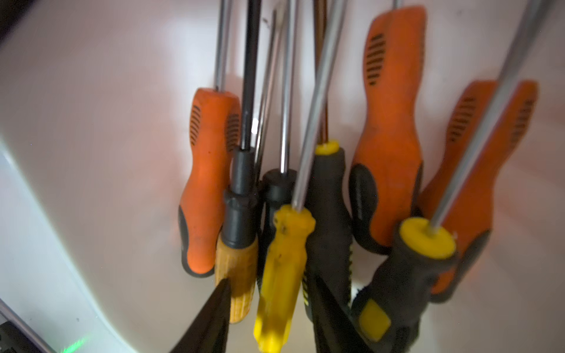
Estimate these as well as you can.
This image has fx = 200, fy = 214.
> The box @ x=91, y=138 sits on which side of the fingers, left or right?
Left
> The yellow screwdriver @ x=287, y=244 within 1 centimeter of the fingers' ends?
No
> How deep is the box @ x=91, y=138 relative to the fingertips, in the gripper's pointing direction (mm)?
6 millimeters
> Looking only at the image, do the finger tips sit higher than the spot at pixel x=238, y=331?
Yes
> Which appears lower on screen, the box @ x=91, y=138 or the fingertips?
The fingertips
